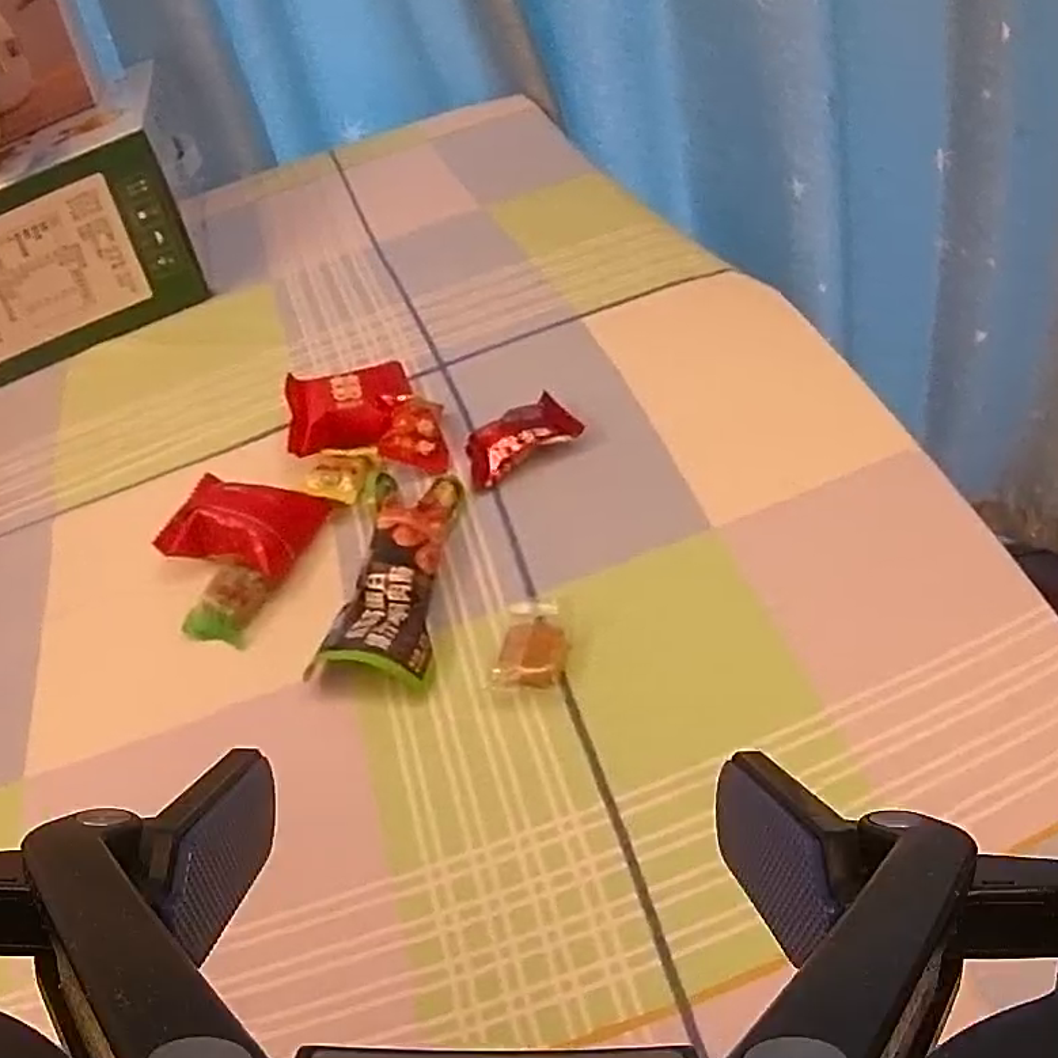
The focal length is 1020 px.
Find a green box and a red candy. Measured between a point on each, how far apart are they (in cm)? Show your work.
Green box: pixel (64, 251), depth: about 60.3 cm
Red candy: pixel (539, 424), depth: about 45.4 cm
Gap in the image plane: about 32.8 cm
Depth gap = 60.3 - 45.4 = 14.9 cm
Straight-line distance = sqrt(gap in the image plane^2 + depth gap^2) = sqrt(32.8^2 + 14.9^2) = 36.0 cm
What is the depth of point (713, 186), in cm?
96.7
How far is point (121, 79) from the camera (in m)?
0.737
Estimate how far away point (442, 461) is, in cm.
46.4
